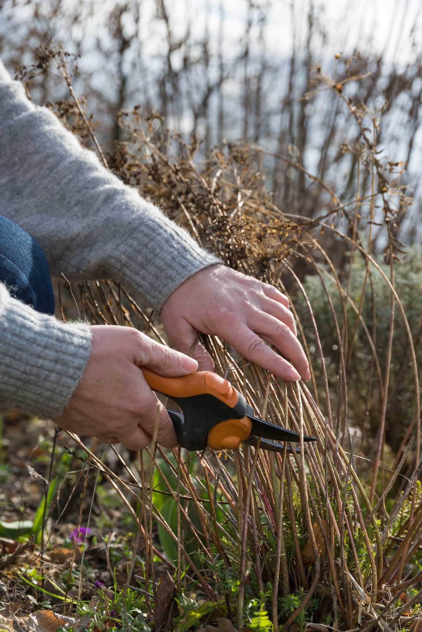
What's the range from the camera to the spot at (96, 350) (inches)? 25.4 in
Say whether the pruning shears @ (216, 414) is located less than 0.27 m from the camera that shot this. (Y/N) N
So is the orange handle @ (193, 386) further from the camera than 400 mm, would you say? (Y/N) Y
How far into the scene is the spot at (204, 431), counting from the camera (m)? 0.670 m
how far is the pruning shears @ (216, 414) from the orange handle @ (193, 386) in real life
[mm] 33 mm
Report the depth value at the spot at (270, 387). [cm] 74.3 cm
